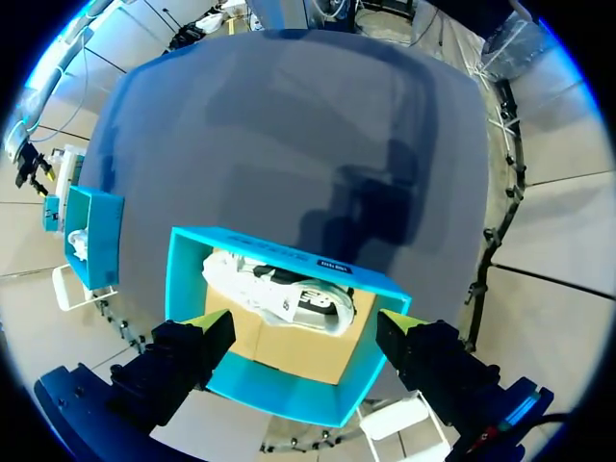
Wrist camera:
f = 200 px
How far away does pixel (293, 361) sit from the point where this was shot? 39.9 cm
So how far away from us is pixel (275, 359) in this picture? 40.3 cm
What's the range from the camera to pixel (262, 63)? 39.3 cm
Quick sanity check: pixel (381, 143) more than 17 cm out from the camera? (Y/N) Y
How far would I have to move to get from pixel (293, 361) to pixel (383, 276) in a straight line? 27.6 cm
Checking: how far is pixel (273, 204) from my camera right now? 39.9 cm
